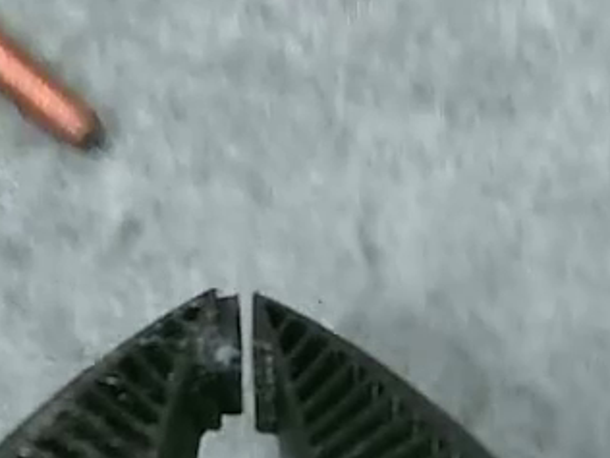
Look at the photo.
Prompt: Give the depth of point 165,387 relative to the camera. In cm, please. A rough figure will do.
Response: Around 11 cm.

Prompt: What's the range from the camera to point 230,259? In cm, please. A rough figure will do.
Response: 16 cm or so.

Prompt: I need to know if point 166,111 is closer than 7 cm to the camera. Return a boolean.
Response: False

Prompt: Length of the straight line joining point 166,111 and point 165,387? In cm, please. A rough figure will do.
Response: Roughly 7 cm in a straight line.

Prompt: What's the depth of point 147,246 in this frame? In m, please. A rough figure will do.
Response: I'd estimate 0.16 m.

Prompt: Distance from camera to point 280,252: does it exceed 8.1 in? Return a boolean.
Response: False

